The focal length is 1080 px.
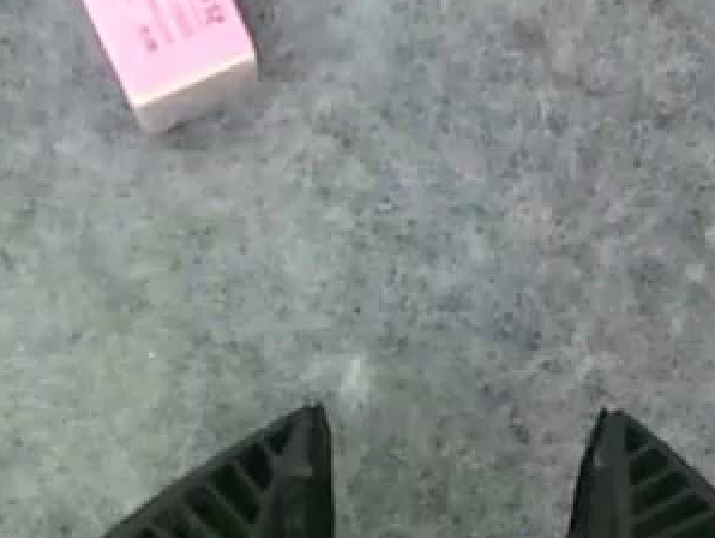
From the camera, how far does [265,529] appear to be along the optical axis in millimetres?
113

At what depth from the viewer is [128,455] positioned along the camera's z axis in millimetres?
138

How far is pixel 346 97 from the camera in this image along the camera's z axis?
5.62 inches

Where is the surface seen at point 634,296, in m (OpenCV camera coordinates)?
(0.037, 0.004, 0.143)

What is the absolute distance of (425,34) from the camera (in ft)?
0.473

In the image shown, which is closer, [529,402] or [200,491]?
[200,491]

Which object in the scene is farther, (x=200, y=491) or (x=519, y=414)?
(x=519, y=414)

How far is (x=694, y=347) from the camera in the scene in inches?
5.63

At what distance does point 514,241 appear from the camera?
0.143 metres

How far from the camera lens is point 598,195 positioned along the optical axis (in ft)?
0.472

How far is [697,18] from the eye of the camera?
14.7 cm

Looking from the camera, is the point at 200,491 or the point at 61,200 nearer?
the point at 200,491

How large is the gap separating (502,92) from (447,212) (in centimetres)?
1.8

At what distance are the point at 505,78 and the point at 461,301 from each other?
3.1 cm

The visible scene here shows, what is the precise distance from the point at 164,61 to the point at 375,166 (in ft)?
0.098

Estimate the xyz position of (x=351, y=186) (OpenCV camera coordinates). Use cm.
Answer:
(-0.1, -1.1, 14.2)

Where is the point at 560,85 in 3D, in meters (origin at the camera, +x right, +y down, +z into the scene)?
(0.027, -0.025, 0.145)

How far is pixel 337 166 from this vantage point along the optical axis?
14.2cm

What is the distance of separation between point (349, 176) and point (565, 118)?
3.0 cm

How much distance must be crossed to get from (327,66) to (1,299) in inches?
2.00
